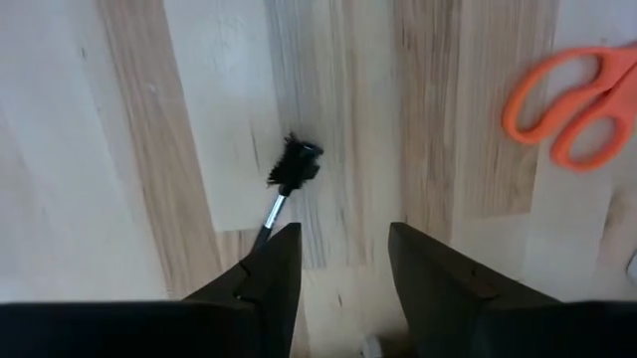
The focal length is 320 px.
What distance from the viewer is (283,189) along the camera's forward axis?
16.6 centimetres

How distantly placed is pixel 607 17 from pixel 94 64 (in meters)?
0.237

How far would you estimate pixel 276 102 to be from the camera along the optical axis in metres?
0.156

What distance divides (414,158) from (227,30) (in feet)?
0.357

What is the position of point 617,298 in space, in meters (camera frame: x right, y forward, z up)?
(0.183, 0.196, -0.072)

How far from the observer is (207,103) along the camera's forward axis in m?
0.155

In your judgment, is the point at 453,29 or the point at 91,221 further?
the point at 91,221

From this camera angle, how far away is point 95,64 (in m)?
0.148

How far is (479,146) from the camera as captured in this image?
0.165 m

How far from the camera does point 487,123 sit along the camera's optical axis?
0.161m

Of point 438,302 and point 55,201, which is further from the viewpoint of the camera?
point 55,201

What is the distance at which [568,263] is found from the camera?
0.617 feet

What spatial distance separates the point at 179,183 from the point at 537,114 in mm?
185

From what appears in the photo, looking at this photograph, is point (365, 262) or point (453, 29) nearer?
point (453, 29)

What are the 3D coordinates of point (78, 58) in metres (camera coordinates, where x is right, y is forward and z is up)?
(-0.112, 0.148, 0.057)

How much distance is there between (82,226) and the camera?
175 millimetres

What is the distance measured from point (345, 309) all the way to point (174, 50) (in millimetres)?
169

